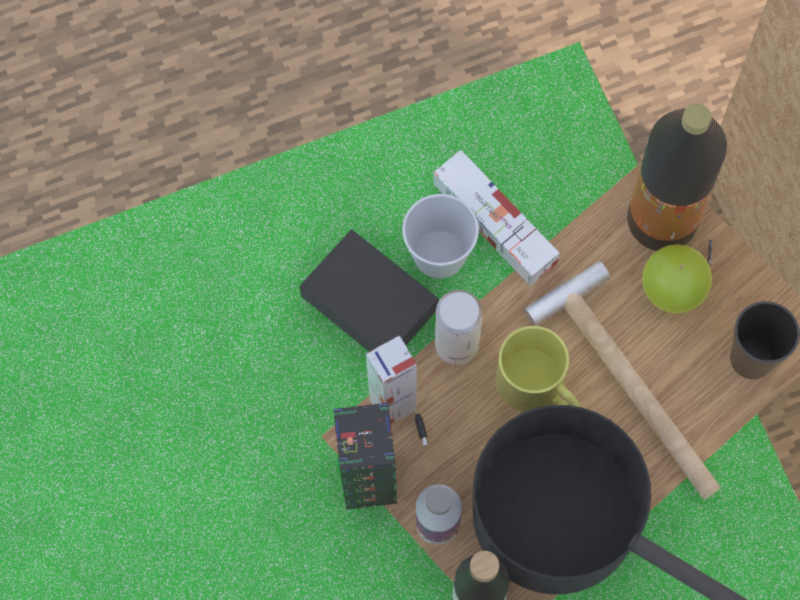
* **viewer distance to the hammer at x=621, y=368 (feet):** 7.5
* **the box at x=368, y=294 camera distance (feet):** 7.6
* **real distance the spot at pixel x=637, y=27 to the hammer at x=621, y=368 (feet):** 3.7
